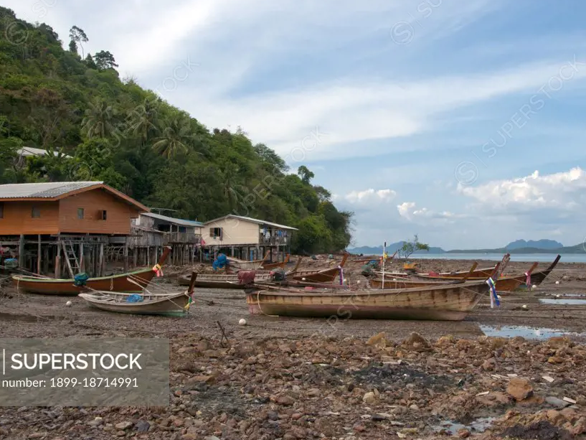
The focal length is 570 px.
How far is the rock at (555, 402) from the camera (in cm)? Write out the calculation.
Edges: (544, 398), (567, 406)
Actual size: about 34.3 cm
Size in the image = sqrt((567 - 544)^2 + (406 - 398)^2) = 24 px
Distance = focal length * actual size / size in the image = 570 * 34.3 / 24 = 814.6 cm
